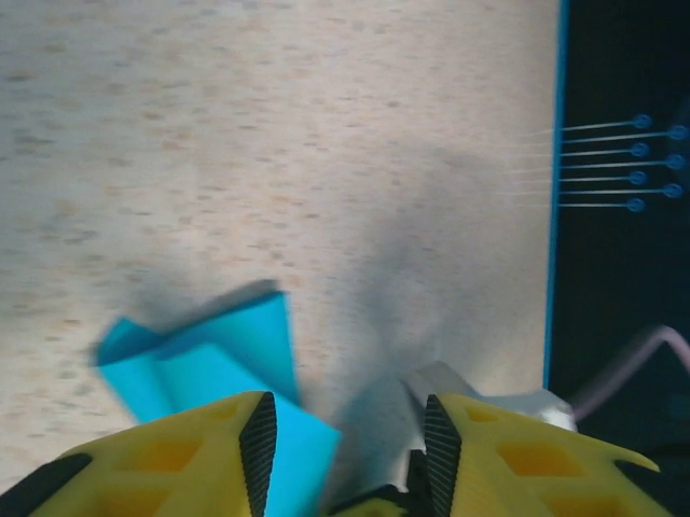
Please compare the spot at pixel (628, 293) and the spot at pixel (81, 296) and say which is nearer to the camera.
The spot at pixel (81, 296)
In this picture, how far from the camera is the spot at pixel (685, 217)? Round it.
About 21 inches
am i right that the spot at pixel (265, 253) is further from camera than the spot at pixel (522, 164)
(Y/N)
N
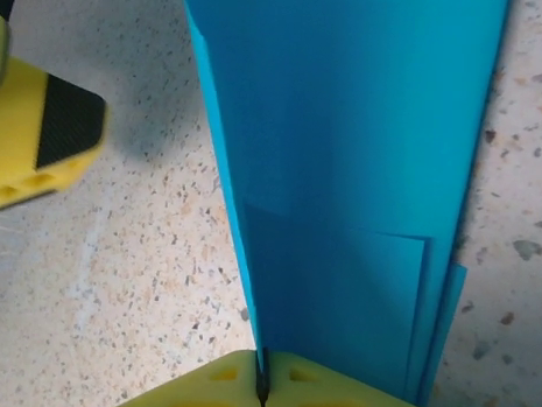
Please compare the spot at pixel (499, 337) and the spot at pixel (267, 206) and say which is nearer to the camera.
The spot at pixel (499, 337)
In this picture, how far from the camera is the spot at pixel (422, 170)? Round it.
About 3 inches
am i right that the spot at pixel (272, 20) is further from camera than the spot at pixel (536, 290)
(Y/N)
Y
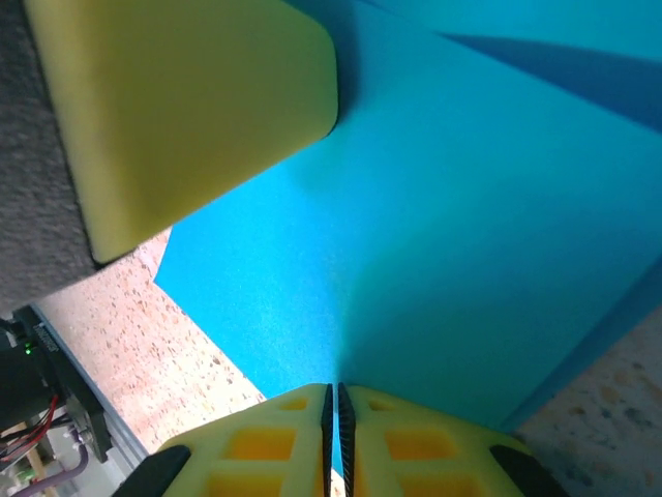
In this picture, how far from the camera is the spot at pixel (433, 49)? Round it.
About 2 inches
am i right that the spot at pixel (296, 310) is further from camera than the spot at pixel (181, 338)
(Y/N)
N
